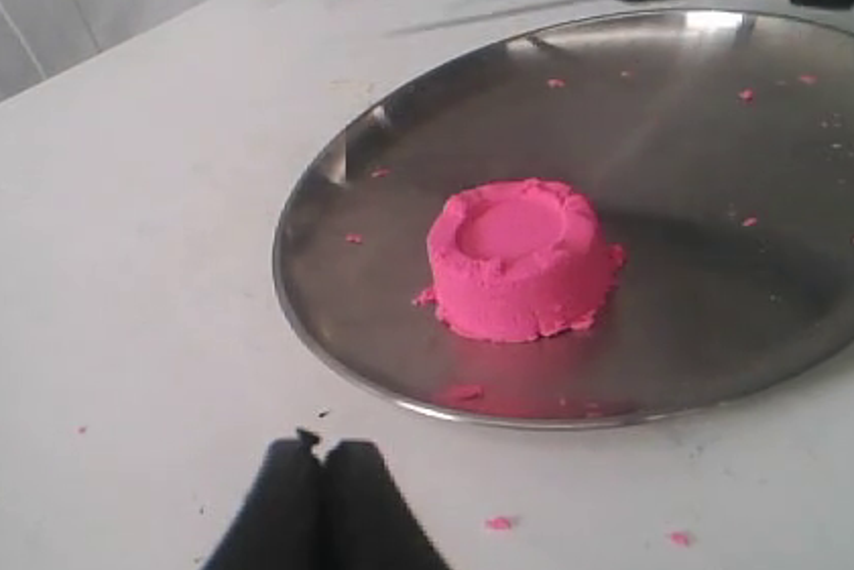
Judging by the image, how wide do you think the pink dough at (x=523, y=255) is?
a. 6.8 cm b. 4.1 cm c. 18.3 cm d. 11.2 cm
a
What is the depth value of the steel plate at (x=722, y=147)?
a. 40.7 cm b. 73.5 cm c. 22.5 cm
a
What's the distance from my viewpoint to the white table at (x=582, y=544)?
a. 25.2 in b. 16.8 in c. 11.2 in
c
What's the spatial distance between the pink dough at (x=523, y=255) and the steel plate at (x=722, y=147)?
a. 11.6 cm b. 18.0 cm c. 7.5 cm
a
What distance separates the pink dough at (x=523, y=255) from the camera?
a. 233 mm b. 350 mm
b
